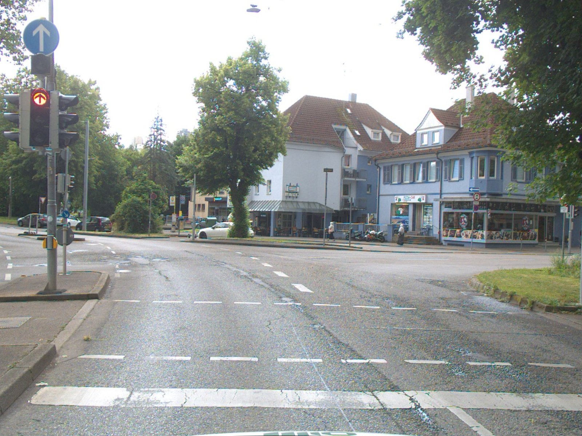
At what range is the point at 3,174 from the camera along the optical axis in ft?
234

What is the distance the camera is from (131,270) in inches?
627

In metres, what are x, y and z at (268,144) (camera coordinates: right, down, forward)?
(-1.49, -4.65, 38.79)

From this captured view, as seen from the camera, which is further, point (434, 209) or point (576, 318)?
point (434, 209)

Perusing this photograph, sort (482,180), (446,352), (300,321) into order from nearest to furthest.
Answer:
(446,352) → (300,321) → (482,180)

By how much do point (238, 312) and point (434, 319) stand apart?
3.09 m

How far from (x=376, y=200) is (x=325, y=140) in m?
8.62

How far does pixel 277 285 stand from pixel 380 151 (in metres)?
49.2

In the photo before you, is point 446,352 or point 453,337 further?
point 453,337

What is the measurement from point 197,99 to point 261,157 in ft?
20.9

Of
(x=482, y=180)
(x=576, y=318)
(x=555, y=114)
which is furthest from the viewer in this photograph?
(x=482, y=180)

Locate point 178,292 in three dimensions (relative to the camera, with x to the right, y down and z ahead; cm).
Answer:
(-219, 139, 1138)

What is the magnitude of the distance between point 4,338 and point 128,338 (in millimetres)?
1440

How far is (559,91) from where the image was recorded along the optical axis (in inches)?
574

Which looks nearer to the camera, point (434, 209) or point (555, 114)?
point (555, 114)

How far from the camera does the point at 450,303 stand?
11.4 m

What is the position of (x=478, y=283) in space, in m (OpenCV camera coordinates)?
(4.72, 1.56, 14.86)

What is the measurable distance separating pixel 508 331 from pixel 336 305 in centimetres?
293

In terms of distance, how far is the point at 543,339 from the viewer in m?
8.03

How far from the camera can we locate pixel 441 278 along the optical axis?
56.7ft

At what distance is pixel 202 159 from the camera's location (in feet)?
125

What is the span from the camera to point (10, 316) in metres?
8.45

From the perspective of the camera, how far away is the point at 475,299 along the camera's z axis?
1232 cm
